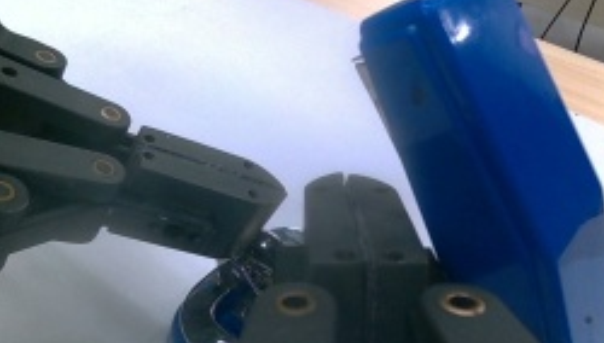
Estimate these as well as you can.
If I'm looking through this camera, how far away is the spot at (124, 131)?
Answer: 5.0 inches
From this vantage point, how far off is the lid seen at (494, 160)?
Answer: 2.9 inches
Camera-wise, the spot at (138, 213) or the spot at (68, 44), which is closer?
Answer: the spot at (138, 213)
I'm wondering how far the lid seen at (494, 160) is from the spot at (148, 257).
Answer: 5.3 inches
